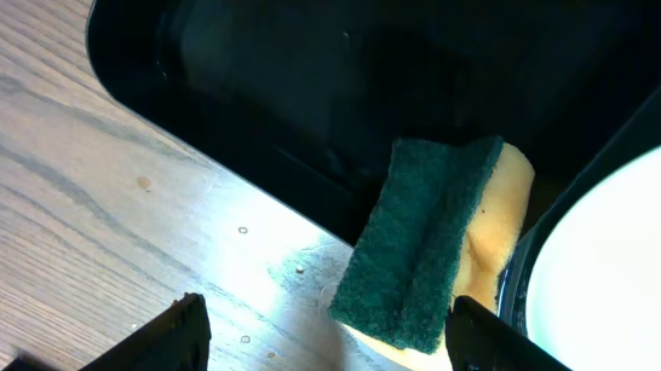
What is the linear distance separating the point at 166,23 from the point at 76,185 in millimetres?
111

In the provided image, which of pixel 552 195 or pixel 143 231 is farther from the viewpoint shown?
pixel 143 231

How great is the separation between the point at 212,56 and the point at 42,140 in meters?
0.117

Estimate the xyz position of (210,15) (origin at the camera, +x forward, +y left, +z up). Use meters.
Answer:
(0.183, 0.057, 0.081)

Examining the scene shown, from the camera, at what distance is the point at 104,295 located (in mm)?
248

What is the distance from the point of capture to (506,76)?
17.2cm

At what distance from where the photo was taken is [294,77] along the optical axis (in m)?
0.187

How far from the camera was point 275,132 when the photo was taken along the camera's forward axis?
19.6cm

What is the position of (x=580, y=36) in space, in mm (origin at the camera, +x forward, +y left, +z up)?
(162, -104, 62)

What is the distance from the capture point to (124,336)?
257mm

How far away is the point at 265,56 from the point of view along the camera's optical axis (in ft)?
0.608

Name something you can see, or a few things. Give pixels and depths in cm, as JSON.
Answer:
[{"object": "round tray", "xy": [639, 268], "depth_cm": 18.4}]

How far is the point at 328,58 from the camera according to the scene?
181 millimetres

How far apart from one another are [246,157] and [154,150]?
58mm

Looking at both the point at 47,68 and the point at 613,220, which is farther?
the point at 47,68

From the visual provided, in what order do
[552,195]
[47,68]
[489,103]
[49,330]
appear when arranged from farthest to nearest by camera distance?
1. [49,330]
2. [47,68]
3. [489,103]
4. [552,195]

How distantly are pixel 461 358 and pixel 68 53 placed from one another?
228 millimetres

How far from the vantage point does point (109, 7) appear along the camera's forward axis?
0.520 ft
